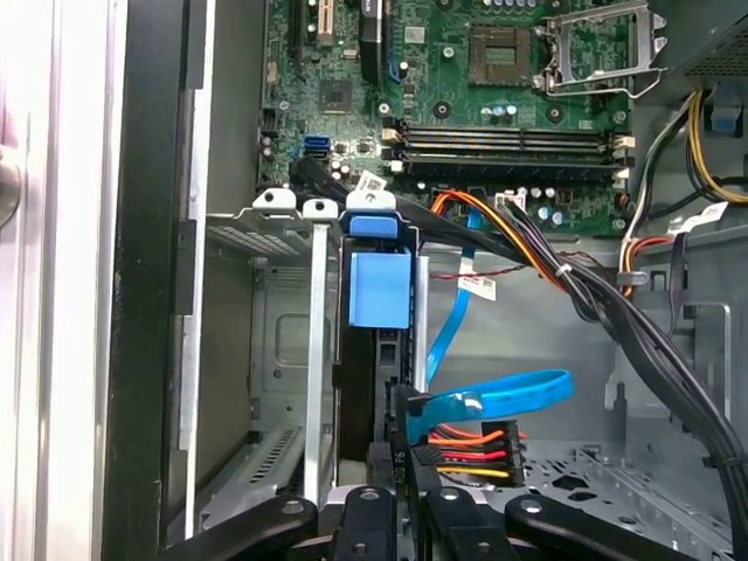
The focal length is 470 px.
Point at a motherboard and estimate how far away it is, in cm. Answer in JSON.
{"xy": [418, 94], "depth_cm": 30.8}
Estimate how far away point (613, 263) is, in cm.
30.9
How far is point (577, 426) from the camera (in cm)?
31.5
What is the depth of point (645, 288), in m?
0.269
